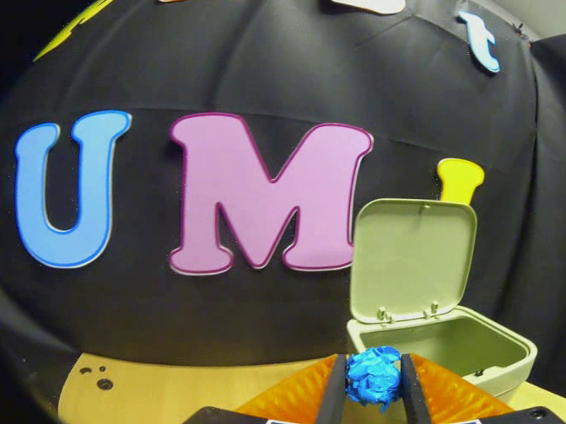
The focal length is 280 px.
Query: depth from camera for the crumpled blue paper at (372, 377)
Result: 10.5 centimeters
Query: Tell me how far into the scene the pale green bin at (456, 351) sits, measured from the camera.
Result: 30.3 centimeters
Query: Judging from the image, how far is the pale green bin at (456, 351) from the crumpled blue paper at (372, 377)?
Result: 33.5 centimeters
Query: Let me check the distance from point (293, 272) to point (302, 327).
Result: 14.8 centimeters
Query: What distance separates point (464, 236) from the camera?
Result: 33.3 centimeters
